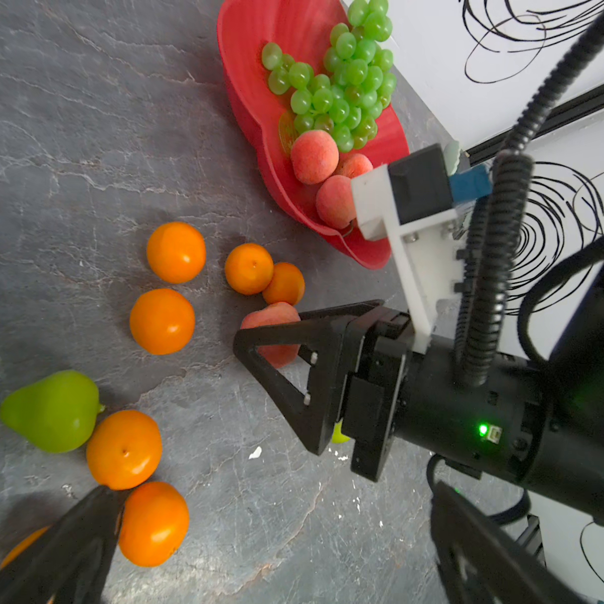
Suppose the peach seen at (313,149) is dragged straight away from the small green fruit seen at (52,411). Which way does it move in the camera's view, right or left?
right
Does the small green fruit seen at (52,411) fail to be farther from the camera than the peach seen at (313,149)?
yes
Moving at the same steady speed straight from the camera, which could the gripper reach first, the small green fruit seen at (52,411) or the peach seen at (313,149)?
the small green fruit
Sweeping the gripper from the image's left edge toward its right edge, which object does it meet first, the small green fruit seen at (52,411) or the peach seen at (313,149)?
the small green fruit
